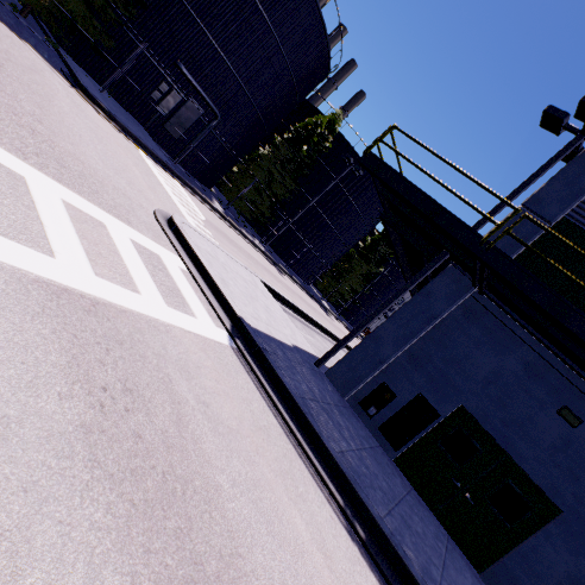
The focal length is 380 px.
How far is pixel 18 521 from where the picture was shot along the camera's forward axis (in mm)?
2167

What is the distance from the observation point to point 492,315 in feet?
34.1

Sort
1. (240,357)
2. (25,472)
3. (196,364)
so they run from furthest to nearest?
(240,357) > (196,364) > (25,472)

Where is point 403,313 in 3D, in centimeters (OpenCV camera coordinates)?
(324, 61, 1115)

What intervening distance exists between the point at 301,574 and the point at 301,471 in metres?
1.86

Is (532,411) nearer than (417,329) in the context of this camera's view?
Yes

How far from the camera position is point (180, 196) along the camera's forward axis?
15747 millimetres

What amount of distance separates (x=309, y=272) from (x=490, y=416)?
33.0 meters

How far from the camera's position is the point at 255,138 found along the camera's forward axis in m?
27.7

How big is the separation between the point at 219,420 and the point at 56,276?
2.59m

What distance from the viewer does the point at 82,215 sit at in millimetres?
6128

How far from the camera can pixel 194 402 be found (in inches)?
185

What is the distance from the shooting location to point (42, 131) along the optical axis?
298 inches

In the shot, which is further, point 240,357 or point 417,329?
point 417,329

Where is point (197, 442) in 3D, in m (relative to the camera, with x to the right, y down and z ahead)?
(-1.04, 1.65, 4.15)

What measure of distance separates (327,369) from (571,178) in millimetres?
8848

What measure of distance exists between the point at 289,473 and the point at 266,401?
5.13 ft

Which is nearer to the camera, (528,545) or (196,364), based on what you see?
(196,364)

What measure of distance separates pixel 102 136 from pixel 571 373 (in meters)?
14.8

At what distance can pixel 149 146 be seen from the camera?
55.6ft

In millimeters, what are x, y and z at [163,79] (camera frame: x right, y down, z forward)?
(-6964, -11476, 20529)

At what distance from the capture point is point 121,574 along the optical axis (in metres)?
2.42

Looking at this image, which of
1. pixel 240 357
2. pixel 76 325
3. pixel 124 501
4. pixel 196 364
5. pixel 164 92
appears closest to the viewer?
pixel 124 501
